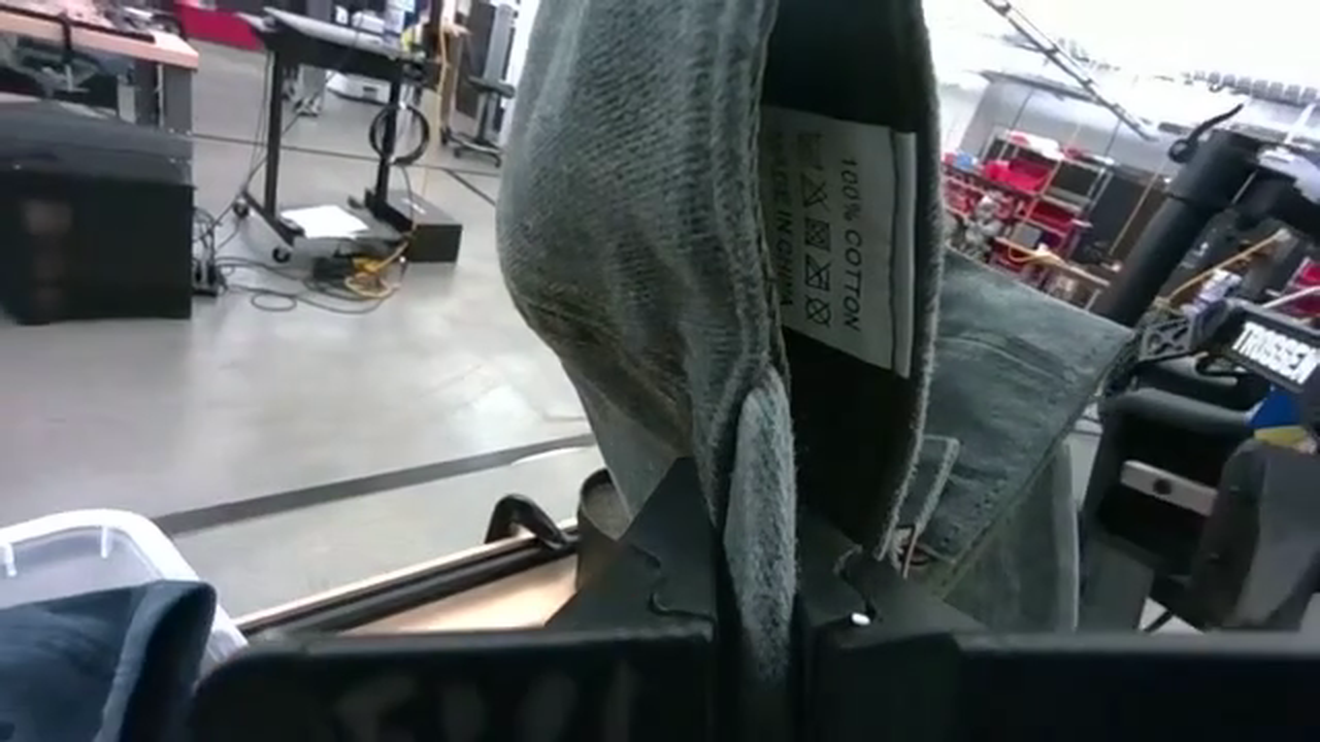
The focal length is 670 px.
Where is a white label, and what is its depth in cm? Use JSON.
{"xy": [836, 163], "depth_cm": 9.9}
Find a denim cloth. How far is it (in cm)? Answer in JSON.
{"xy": [104, 650], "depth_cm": 29.8}
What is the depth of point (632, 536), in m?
0.078
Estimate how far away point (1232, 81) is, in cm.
418.5
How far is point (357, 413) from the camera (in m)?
2.241
